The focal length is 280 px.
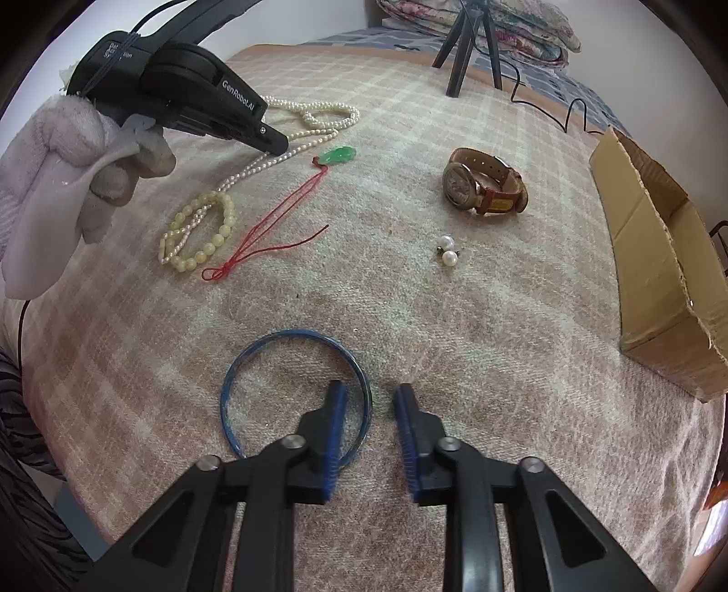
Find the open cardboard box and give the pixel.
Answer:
[660,255]

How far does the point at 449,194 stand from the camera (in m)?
0.17

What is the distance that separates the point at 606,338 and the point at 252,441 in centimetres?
21.0

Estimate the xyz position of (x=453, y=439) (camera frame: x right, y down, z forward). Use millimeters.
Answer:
(28, 39, 80)

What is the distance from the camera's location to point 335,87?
25.0 centimetres

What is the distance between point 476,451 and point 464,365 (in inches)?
2.19

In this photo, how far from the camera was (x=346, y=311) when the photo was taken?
13.4 centimetres

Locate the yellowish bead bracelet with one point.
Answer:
[214,232]

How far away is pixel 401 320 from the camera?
0.436ft

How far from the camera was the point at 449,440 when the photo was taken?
0.08 m

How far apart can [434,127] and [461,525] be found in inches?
10.91

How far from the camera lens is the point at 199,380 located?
0.12 m

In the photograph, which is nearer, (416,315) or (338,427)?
(338,427)

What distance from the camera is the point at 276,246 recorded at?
0.15m

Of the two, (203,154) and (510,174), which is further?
(203,154)

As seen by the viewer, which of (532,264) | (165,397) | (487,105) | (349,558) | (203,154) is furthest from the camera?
(487,105)

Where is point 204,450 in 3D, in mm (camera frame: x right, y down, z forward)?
(-77, 64, 106)

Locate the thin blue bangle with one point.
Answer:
(255,360)

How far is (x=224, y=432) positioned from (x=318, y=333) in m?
0.07

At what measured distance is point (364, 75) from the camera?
0.893ft
